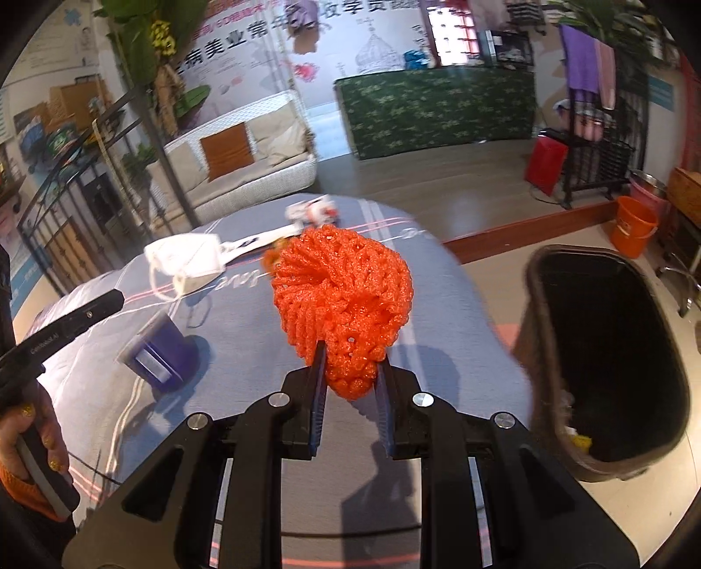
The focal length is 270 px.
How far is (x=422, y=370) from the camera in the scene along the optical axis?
18.1 cm

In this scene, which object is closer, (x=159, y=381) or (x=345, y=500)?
(x=345, y=500)

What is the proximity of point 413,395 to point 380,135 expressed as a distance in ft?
7.466

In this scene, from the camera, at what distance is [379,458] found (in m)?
0.140

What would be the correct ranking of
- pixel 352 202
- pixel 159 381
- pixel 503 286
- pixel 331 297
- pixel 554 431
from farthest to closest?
pixel 503 286 > pixel 352 202 > pixel 159 381 > pixel 554 431 > pixel 331 297

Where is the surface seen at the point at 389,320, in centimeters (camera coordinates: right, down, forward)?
(1.5, 1.5, 10.8)

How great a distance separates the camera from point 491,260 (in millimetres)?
1140

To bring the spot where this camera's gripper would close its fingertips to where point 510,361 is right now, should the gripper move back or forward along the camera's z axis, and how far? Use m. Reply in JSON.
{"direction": "forward", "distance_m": 0.043}

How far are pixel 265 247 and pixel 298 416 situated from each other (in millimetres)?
333

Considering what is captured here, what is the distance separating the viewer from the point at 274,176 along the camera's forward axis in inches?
49.83

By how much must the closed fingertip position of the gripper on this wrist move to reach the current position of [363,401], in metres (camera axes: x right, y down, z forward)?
(0.006, 0.045, 0.045)

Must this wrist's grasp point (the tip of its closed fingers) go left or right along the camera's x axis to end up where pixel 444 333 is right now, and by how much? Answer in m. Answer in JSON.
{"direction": "right", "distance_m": 0.071}

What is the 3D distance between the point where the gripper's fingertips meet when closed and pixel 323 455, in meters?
0.080

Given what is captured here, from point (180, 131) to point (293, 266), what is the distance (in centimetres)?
261.0

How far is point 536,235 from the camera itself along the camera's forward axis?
112.4 centimetres

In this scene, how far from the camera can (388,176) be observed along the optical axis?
5.679 feet

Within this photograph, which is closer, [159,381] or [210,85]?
[159,381]

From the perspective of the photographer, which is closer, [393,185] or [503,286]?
[503,286]

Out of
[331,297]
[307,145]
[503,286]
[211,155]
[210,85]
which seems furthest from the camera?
[210,85]

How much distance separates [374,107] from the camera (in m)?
1.816

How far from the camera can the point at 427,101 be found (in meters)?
1.785

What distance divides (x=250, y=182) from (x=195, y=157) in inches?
30.46

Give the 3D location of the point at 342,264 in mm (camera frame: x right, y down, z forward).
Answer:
(-5, -8, 119)

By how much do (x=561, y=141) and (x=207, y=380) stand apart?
1690 mm

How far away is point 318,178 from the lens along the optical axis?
2013 millimetres

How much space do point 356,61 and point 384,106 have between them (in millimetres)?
644

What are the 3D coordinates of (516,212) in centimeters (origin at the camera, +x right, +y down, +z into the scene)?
(81.9, -35.7, 113.9)
